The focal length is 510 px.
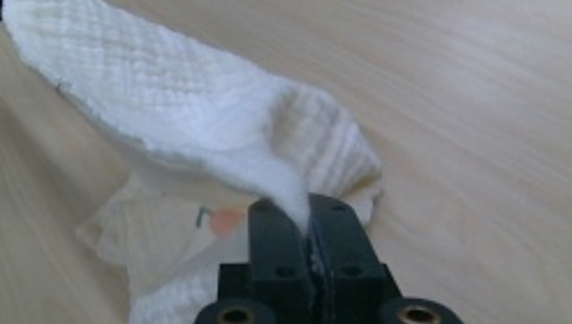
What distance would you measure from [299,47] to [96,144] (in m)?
0.159

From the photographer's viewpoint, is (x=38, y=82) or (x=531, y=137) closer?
(x=531, y=137)

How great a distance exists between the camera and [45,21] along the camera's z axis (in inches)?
7.81

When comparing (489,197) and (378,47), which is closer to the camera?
(489,197)

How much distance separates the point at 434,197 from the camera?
253 mm

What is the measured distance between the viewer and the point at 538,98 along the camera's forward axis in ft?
0.960

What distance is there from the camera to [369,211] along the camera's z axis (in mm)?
247

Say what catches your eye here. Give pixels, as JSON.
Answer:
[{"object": "cloth", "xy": [191, 112]}]

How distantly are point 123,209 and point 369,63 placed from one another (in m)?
0.184

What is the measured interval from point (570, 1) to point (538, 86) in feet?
0.313

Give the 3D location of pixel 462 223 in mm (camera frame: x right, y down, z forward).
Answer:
(81, 29, 239)

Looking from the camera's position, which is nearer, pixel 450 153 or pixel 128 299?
pixel 128 299

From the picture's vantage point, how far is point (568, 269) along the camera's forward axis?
21.3 centimetres

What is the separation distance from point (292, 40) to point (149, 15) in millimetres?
157

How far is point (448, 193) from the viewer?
0.830ft

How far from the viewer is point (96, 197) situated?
0.296 metres

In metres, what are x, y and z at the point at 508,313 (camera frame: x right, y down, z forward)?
(0.089, 0.061, 0.204)

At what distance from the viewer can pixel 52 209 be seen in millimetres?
295
